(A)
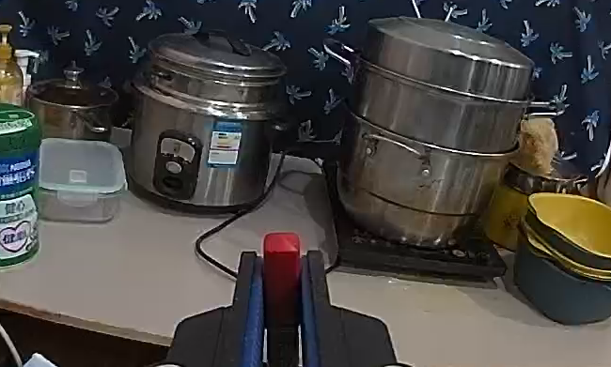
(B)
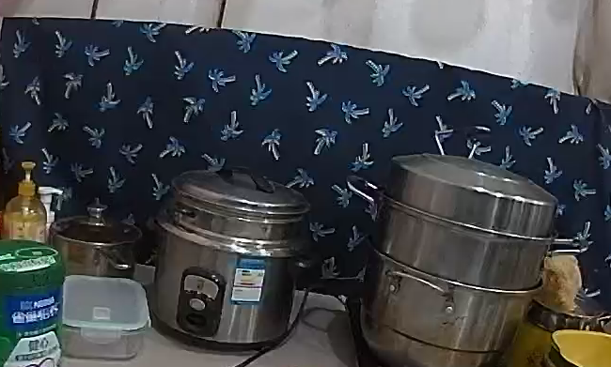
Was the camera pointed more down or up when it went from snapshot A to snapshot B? up
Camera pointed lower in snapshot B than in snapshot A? no
